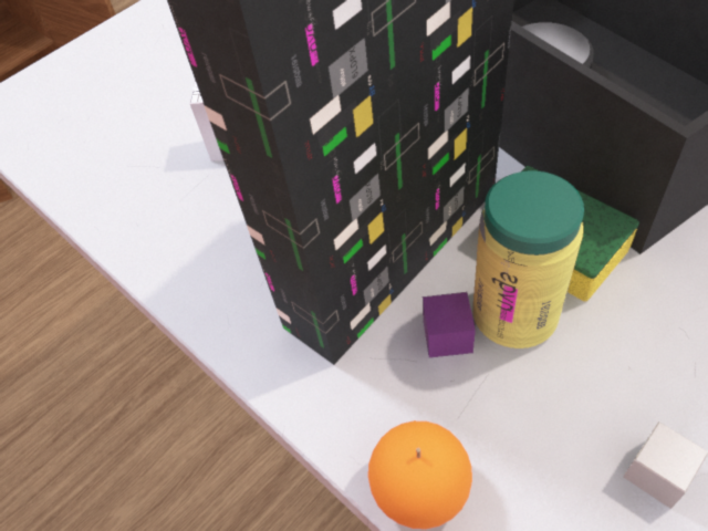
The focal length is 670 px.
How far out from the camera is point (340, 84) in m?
0.325

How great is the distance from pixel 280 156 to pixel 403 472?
0.188m

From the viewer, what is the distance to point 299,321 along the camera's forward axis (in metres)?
0.467

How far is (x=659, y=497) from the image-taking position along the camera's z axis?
401mm

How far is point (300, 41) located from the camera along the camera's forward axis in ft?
0.944

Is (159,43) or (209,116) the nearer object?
(209,116)

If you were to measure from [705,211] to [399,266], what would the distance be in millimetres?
252

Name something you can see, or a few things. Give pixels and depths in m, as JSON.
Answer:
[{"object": "jar", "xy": [526, 257], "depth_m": 0.391}, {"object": "block", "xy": [666, 465], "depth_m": 0.388}]

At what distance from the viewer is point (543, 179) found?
40.3 centimetres

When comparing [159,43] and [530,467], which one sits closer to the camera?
[530,467]

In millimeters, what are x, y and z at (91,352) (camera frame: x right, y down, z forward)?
(-598, 198, 1528)

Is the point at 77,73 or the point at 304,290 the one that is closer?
the point at 304,290

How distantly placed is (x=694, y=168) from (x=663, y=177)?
0.094 ft

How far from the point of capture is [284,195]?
1.119 ft

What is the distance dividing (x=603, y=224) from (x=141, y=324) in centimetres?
127.8

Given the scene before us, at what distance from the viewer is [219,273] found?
0.543m

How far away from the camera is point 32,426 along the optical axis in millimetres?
1431

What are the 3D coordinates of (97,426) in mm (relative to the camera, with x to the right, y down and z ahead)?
(-540, 340, 1416)
